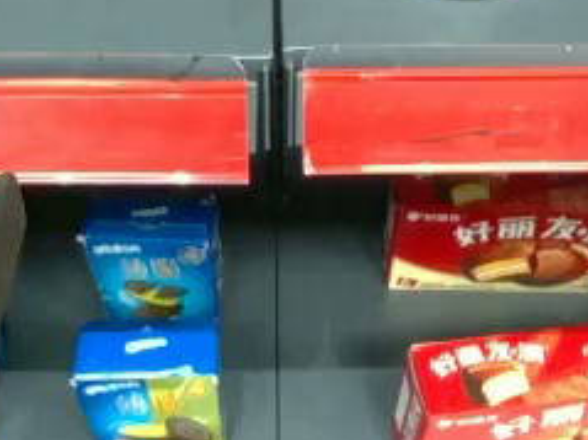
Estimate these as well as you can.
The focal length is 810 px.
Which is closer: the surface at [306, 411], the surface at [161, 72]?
surface at [161, 72]
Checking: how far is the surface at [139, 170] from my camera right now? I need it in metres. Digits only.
0.279
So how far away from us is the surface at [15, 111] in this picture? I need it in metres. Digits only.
0.270
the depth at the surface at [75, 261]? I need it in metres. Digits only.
0.634
